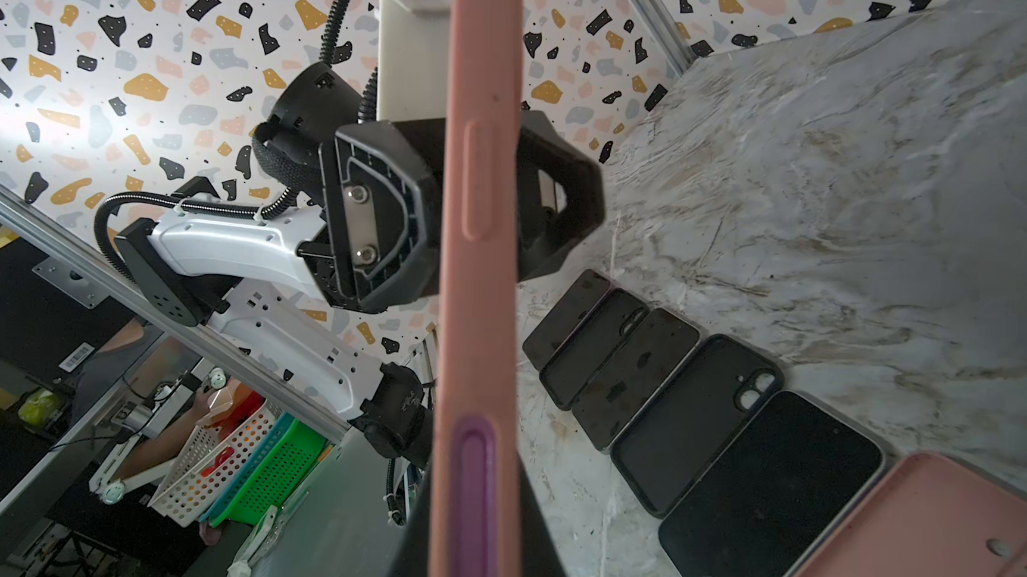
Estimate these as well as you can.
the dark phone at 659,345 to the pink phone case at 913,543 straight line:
8.0 inches
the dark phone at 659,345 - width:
2.3 inches
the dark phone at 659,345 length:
5.7 inches
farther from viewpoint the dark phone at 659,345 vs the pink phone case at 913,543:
The dark phone
